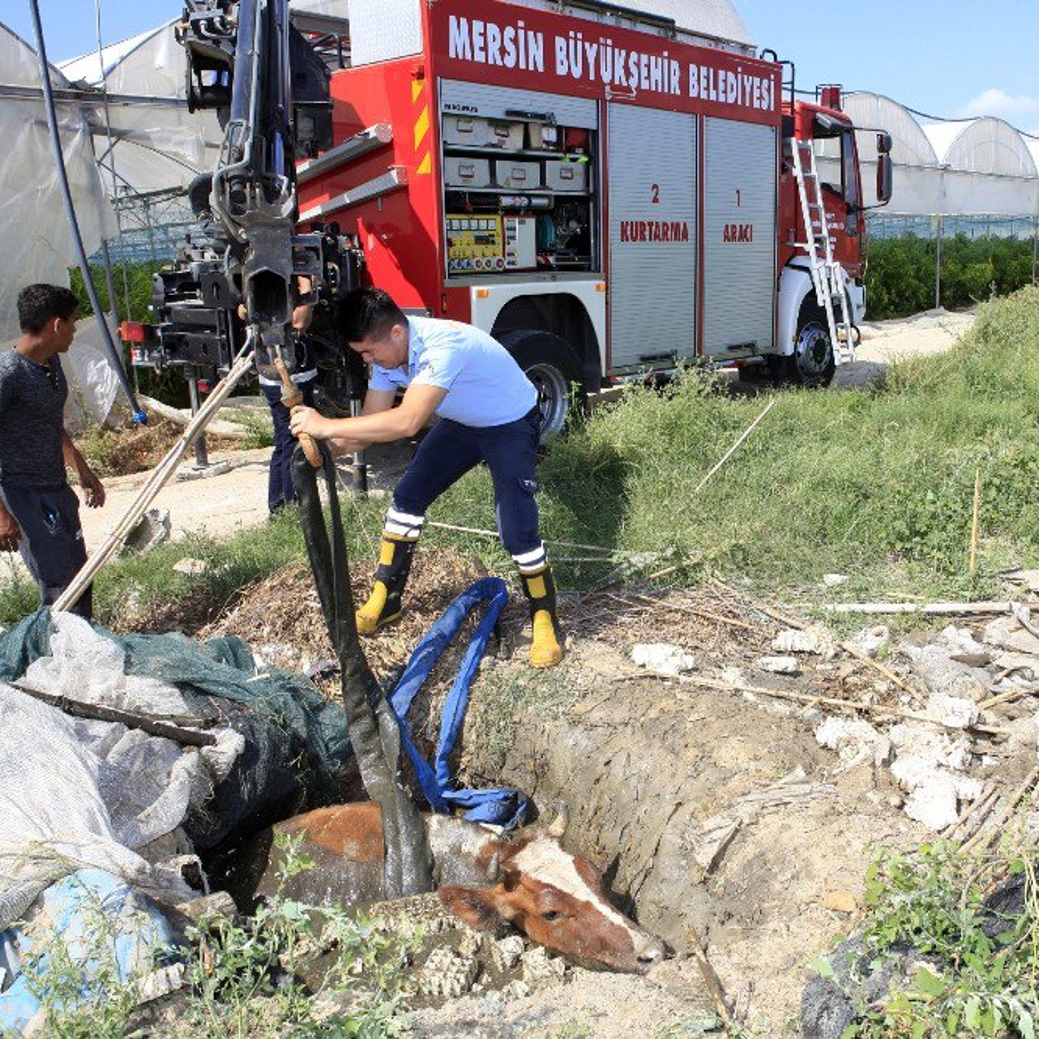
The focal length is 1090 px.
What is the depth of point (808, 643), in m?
5.26
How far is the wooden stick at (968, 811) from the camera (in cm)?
390.1
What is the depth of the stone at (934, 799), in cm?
394.9
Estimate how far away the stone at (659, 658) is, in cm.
516.8
